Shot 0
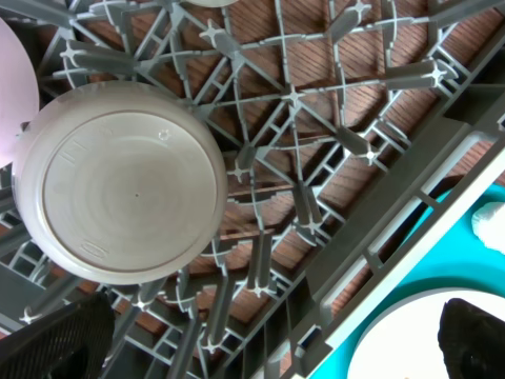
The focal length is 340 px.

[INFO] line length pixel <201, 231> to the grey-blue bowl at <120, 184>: 48 mm
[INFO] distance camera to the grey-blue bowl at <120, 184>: 175 mm
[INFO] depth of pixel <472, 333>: 76 mm
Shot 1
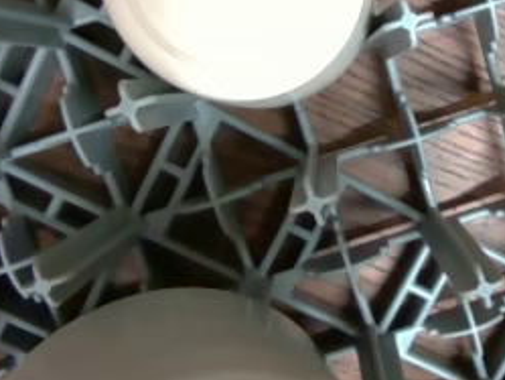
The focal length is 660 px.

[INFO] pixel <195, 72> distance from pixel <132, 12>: 17 mm
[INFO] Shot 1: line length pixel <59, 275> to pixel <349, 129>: 117 mm
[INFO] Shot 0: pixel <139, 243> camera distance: 184 mm
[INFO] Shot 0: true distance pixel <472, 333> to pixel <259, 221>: 216 mm
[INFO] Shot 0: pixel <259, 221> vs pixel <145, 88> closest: pixel <145, 88>
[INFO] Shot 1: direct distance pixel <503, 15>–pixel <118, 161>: 157 mm
